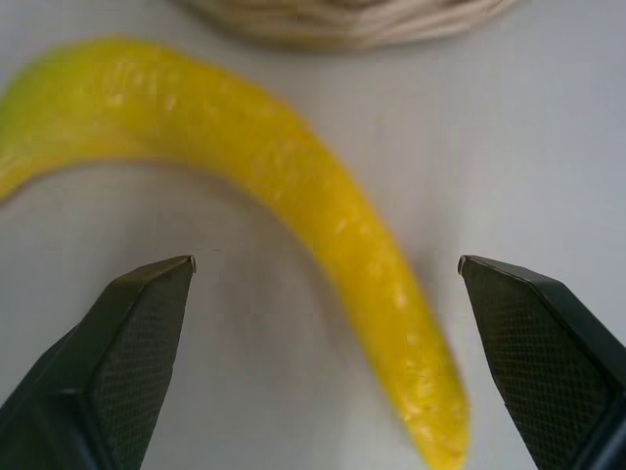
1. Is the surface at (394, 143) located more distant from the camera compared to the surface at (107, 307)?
yes
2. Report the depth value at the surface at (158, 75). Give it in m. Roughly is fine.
0.11
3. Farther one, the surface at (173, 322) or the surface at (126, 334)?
surface at (173, 322)
